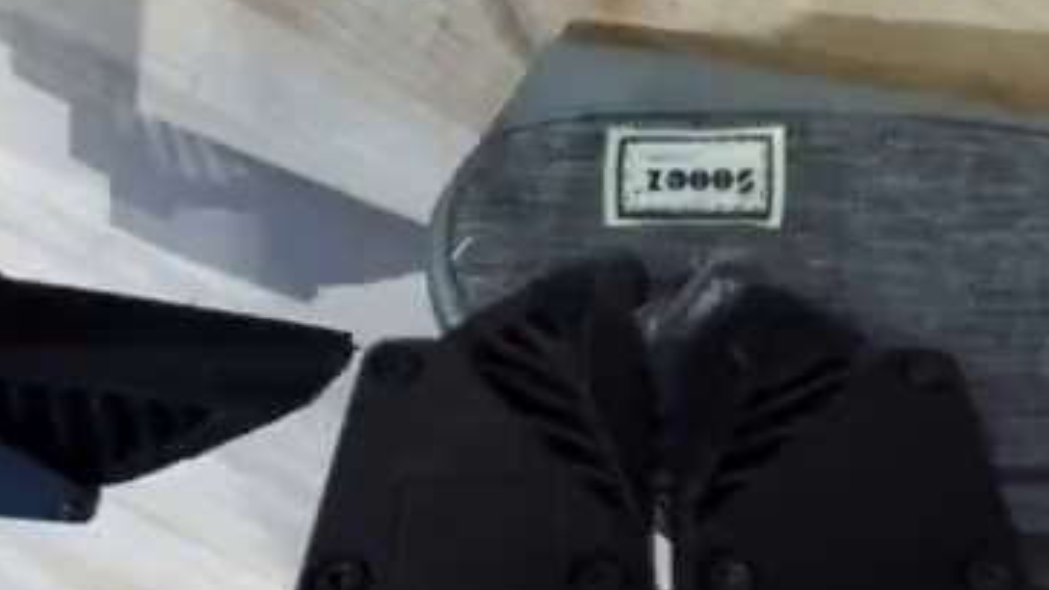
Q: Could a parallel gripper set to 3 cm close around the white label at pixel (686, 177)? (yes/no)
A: yes
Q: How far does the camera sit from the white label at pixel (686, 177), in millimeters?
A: around 219 mm
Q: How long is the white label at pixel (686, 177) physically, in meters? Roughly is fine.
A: around 0.04 m
